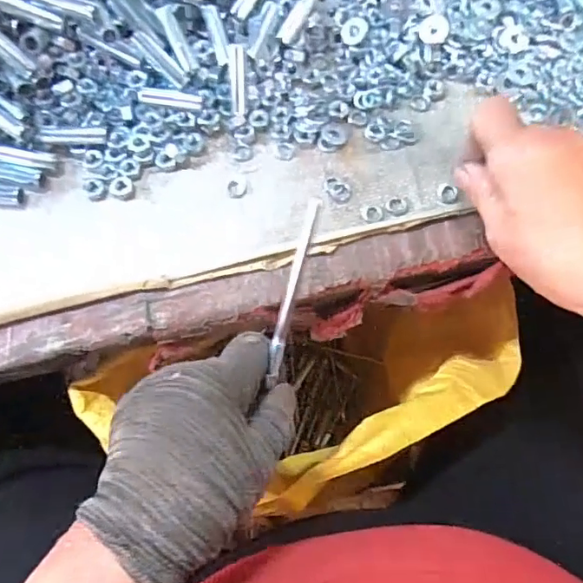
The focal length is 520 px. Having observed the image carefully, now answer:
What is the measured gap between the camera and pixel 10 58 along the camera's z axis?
32.9cm

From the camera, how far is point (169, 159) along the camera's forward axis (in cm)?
34.8

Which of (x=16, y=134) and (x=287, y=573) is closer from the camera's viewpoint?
(x=287, y=573)

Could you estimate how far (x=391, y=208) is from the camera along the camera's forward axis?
34.4 cm

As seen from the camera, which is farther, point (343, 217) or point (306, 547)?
point (343, 217)

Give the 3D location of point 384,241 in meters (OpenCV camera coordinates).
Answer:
(0.061, -0.032, 0.341)

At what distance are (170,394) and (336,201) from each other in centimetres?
16.7

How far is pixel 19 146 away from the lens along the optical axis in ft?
1.133

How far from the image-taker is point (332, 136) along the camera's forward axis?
14.04 inches

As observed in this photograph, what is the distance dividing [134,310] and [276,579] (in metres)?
0.173

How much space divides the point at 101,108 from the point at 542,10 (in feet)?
1.039

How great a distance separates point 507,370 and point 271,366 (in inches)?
8.97

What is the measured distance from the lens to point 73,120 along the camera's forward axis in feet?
1.134

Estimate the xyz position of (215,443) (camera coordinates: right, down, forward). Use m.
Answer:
(-0.034, 0.069, 0.238)

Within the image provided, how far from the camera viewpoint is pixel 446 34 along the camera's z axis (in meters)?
0.360

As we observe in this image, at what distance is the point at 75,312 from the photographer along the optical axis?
0.324 metres

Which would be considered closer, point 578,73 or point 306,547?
point 306,547

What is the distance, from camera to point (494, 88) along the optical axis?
36.4cm

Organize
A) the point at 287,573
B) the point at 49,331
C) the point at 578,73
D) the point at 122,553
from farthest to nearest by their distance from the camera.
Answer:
the point at 578,73 > the point at 49,331 > the point at 287,573 > the point at 122,553

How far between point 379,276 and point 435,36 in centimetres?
17.3

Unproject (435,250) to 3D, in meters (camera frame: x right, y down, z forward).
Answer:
(0.093, -0.027, 0.340)

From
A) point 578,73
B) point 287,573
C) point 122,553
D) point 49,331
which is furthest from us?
point 578,73

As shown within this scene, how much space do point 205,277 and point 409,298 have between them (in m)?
0.134
